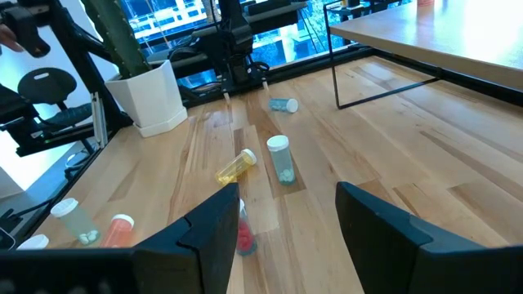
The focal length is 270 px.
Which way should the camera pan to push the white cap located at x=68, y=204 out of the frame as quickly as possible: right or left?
right

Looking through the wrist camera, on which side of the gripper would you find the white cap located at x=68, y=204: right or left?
left

